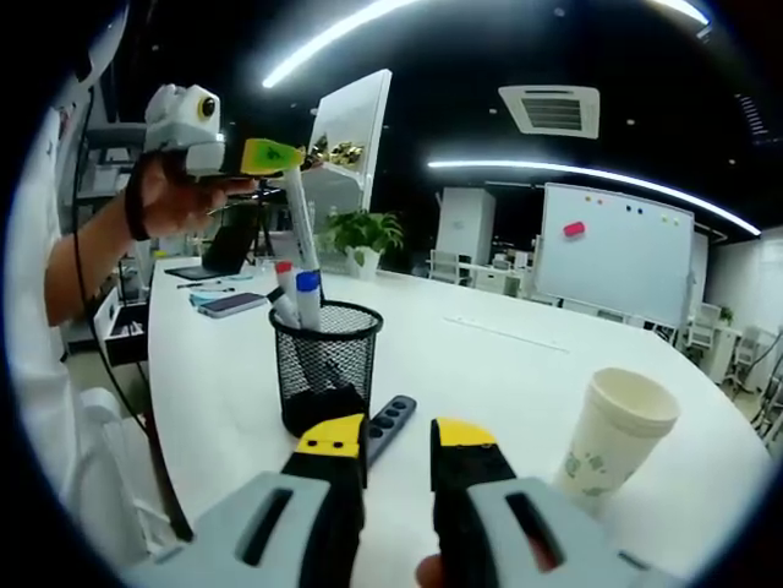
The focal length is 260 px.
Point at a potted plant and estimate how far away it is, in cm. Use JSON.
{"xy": [362, 233], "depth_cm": 102.9}
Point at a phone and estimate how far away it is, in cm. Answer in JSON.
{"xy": [246, 300], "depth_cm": 48.5}
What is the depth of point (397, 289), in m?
0.933
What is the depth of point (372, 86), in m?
1.279
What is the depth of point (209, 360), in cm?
24.7
